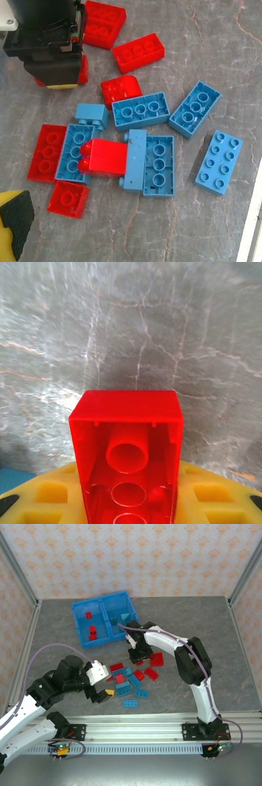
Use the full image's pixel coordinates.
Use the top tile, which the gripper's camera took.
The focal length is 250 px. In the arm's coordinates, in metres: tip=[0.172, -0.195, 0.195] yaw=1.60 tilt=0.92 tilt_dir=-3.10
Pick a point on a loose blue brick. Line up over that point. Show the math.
Loose blue brick: pixel (219, 161)
Going straight down, the gripper lands at: (157, 224)
Offset right in the image ≈ 0.067 m
Offset up in the image ≈ 0.059 m
Image right, in the arm's axes = (cos(yaw), sin(yaw)) = (cos(1.60), sin(1.60)) = (-0.029, 1.000)
Image up, in the arm's axes = (-sin(yaw), cos(yaw)) = (-1.000, -0.029)
Move = offset right × image right + offset up × image up = 0.067 × (-0.029, 1.000) + 0.059 × (-1.000, -0.029) = (-0.061, 0.065) m
Goal = tip + move = (0.172, -0.195) + (-0.061, 0.065) = (0.111, -0.130) m
Length of the move = √((-0.061)² + 0.065²) = 0.089 m
Lined up before moving (within 0.02 m)? 0.089 ≥ 0.02, so no
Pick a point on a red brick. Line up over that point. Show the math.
Red brick: pixel (103, 155)
Going straight down, the gripper lands at: (157, 224)
Offset right in the image ≈ -0.052 m
Offset up in the image ≈ 0.062 m
Image right, in the arm's axes = (cos(yaw), sin(yaw)) = (cos(1.60), sin(1.60)) = (-0.029, 1.000)
Image up, in the arm's axes = (-sin(yaw), cos(yaw)) = (-1.000, -0.029)
Move = offset right × image right + offset up × image up = -0.052 × (-0.029, 1.000) + 0.062 × (-1.000, -0.029) = (-0.060, -0.054) m
Goal = tip + move = (0.172, -0.195) + (-0.060, -0.054) = (0.112, -0.249) m
Length of the move = √((-0.060)² + (-0.054)²) = 0.081 m
Lined up before moving (within 0.02 m)? 0.081 ≥ 0.02, so no
